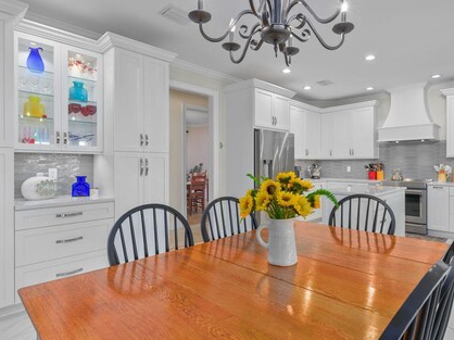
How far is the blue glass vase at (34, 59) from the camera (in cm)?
261.3
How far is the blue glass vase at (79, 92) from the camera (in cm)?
288.5
